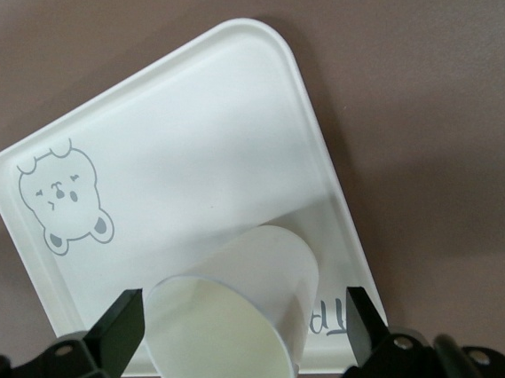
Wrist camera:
Query: How far do I shift left or right to line up with the tray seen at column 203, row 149?
(A) right: 3 centimeters
(B) left: 3 centimeters
Result: B
Query: Which side of the fingers is the cup on, and how far over? Round it.
Result: Left: 1 centimeter.
Query: Does pointing the jaws straight at the cup require an upward or a downward shift in the gripper camera image?
(A) up
(B) down
Result: B
